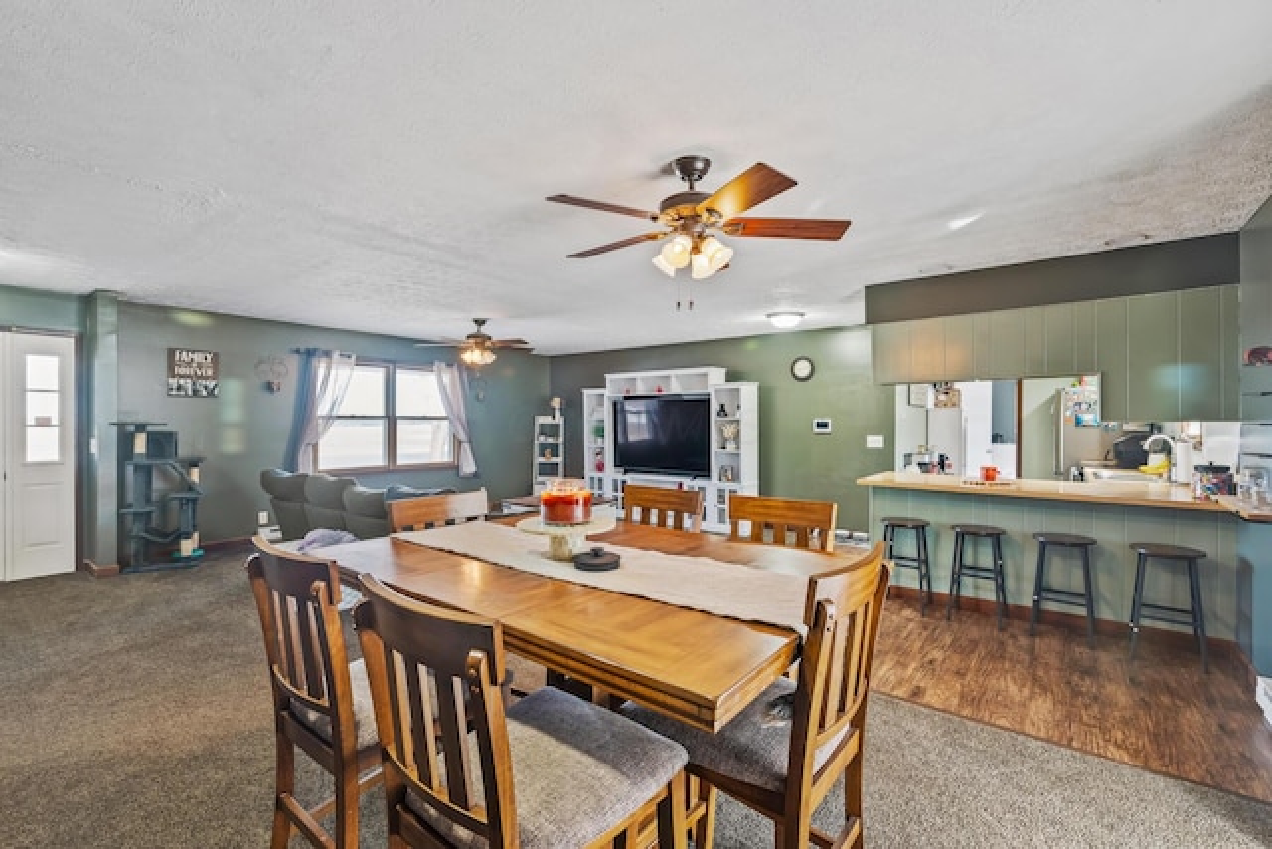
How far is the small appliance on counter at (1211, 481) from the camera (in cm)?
340.4
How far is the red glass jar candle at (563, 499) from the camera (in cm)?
195.6
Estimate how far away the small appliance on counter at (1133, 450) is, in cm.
451.6
